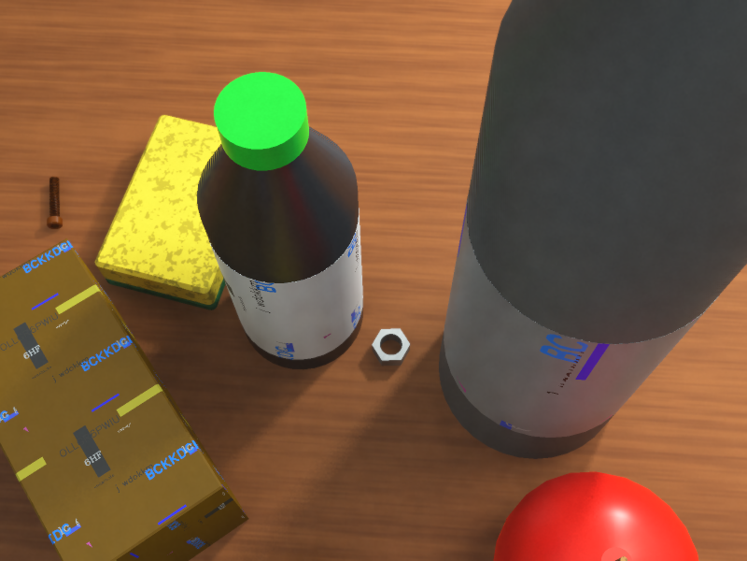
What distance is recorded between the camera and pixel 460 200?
1.546 ft

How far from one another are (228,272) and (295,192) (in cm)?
6.0

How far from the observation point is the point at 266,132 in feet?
0.93

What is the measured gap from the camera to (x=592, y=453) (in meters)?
0.41

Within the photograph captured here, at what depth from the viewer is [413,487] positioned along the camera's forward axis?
0.41 metres

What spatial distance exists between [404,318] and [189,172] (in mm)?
132

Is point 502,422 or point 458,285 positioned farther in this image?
point 502,422

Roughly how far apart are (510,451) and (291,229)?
0.534ft

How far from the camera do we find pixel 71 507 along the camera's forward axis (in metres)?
0.33

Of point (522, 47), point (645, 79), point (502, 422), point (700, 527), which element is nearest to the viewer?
point (645, 79)

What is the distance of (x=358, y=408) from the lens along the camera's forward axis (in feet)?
1.40

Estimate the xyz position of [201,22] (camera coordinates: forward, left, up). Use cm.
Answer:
(52.1, 10.1, 15.1)

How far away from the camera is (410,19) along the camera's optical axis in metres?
0.52

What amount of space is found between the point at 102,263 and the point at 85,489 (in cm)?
13.1

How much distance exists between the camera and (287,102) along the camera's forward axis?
0.949 ft

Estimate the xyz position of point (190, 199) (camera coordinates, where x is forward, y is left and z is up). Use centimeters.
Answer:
(44.5, 9.1, 4.0)

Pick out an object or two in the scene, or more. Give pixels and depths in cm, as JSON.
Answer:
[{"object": "nut", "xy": [390, 336], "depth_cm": 43.4}, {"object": "sponge", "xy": [165, 221], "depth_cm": 44.0}]

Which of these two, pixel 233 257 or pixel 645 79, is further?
pixel 233 257
